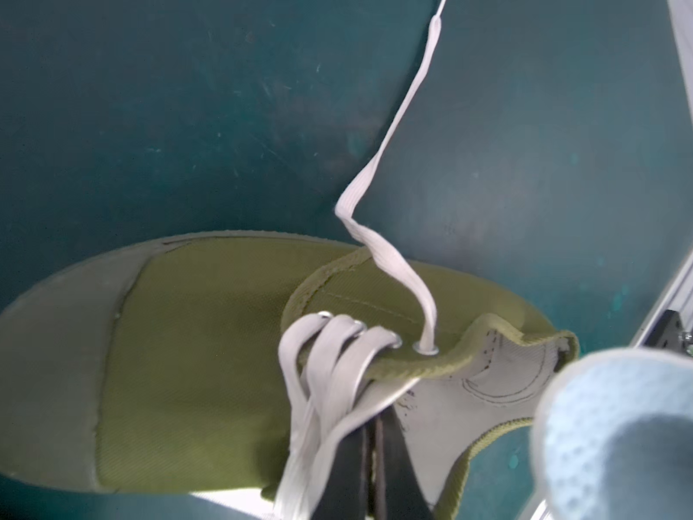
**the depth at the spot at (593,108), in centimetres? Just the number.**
24

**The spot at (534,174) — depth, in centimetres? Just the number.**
22

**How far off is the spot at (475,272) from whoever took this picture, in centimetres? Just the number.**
21

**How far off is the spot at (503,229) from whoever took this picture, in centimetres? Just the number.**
22

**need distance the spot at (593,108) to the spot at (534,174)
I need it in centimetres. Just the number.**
9

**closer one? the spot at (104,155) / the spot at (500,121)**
spot at (104,155)

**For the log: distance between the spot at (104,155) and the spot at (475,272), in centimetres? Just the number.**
22

